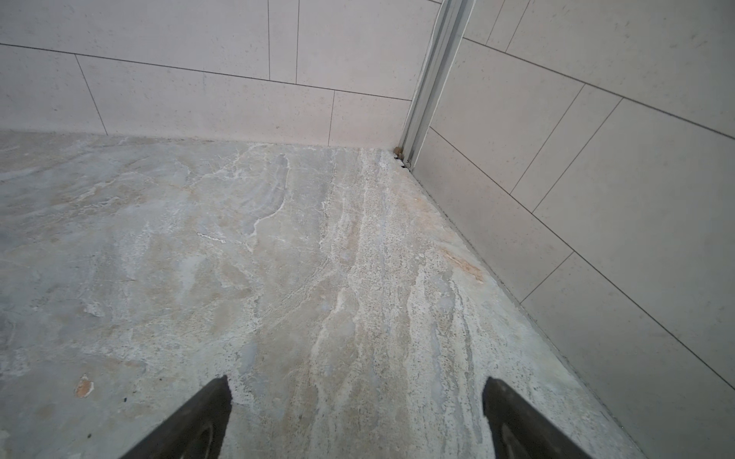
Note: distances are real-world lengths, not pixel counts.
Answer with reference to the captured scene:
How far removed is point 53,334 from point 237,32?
35.5cm

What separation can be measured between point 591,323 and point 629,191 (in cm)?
12.3

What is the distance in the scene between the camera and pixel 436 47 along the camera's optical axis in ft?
1.297

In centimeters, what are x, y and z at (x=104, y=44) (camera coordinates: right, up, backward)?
(-29.2, 22.4, -30.3)

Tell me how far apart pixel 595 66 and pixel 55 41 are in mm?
567

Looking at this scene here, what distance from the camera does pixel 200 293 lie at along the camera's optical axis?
0.203 metres

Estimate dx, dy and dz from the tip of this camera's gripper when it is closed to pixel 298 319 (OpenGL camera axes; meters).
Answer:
(-0.043, -0.004, -0.110)

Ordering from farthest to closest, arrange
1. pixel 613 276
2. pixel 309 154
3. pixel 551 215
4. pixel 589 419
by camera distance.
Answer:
pixel 309 154 > pixel 551 215 > pixel 613 276 > pixel 589 419

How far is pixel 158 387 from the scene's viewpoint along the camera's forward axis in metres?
0.155

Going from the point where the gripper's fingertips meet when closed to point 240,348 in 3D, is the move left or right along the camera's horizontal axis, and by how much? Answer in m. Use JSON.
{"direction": "left", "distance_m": 0.078}

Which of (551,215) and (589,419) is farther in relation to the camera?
(551,215)

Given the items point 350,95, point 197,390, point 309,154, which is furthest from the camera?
point 350,95

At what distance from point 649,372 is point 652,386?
10mm

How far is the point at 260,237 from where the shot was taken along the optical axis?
0.842 feet

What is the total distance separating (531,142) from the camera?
12.05 inches

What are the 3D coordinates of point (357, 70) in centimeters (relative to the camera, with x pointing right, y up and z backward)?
(0.4, 25.7, -40.0)

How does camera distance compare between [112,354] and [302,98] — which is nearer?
[112,354]

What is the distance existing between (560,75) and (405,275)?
0.258 meters

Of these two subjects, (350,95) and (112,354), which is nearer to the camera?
(112,354)

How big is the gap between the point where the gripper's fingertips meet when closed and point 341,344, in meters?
0.106

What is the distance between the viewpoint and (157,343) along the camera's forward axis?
0.564 feet

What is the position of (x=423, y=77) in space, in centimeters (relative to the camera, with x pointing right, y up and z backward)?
(11.5, 26.4, -42.7)

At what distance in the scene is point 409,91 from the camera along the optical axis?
17.53 inches

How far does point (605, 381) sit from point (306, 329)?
0.297 metres

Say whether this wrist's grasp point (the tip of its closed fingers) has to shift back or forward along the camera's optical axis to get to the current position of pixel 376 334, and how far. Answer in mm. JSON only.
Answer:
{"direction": "forward", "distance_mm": 115}

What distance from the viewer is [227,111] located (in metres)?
0.381

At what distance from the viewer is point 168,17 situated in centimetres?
30.6
